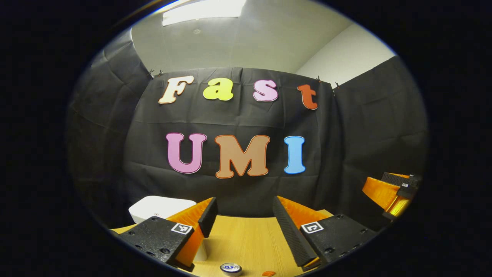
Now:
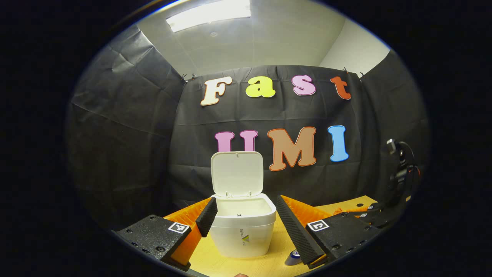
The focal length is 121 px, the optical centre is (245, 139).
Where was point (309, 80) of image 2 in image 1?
[273, 86]
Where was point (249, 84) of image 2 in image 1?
[208, 85]
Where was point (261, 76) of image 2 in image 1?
[223, 78]
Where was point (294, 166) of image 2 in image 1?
[243, 175]
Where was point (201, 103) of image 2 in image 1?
[159, 101]
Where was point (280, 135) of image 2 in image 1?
[228, 142]
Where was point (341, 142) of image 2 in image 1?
[298, 154]
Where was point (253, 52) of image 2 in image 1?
[229, 53]
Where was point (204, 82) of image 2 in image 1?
[167, 80]
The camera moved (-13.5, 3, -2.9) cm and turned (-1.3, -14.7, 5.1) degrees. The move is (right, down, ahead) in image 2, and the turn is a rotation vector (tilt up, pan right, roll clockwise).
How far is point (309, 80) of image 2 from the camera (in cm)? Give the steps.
In image 1: (273, 86)
Lens distortion: too large to triangulate
Depth by eye ~ 75.7 cm
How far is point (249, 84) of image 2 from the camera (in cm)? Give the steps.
In image 1: (208, 85)
Lens distortion: too large to triangulate
Depth by eye ~ 88.4 cm
